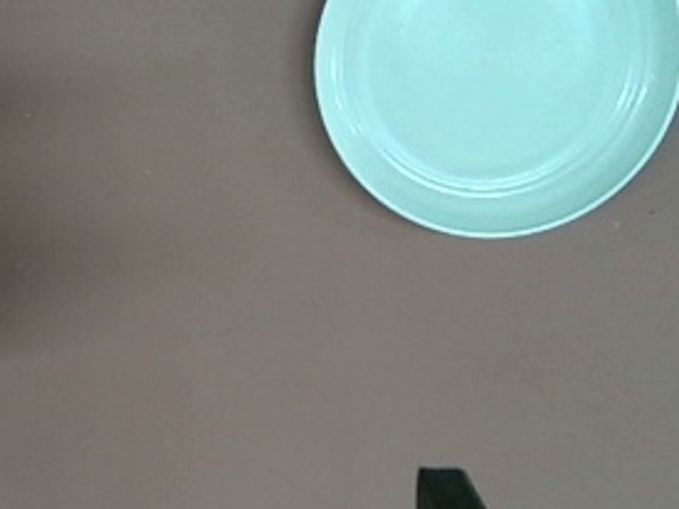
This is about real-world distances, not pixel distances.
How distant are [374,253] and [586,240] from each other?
0.405 ft

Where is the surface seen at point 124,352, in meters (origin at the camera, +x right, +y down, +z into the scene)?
(-0.134, 0.060, 0.595)

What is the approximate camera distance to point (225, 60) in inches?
21.13

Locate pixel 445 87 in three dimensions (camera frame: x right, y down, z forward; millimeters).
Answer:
(59, -94, 544)

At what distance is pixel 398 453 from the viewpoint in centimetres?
63.0

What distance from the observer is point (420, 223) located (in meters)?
0.578

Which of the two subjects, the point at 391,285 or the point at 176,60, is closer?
the point at 176,60

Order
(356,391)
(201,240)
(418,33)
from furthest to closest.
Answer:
(356,391)
(201,240)
(418,33)

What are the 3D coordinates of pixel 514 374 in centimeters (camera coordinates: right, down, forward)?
(10.4, 7.0, 61.6)

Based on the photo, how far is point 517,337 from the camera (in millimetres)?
607

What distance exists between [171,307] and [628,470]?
30.1cm

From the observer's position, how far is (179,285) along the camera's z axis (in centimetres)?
58.2

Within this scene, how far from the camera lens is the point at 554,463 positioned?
639 millimetres

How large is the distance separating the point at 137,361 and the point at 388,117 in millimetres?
218

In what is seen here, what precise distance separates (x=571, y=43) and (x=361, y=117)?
0.122m

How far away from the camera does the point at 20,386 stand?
1.965ft

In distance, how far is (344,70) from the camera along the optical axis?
0.530 m

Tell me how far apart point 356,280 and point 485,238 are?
79 millimetres

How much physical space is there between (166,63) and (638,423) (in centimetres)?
36.2

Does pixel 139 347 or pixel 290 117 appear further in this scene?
pixel 139 347

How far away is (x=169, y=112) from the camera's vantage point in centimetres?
54.5

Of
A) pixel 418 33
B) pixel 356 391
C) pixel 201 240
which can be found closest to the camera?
pixel 418 33

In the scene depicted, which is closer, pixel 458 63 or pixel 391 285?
pixel 458 63
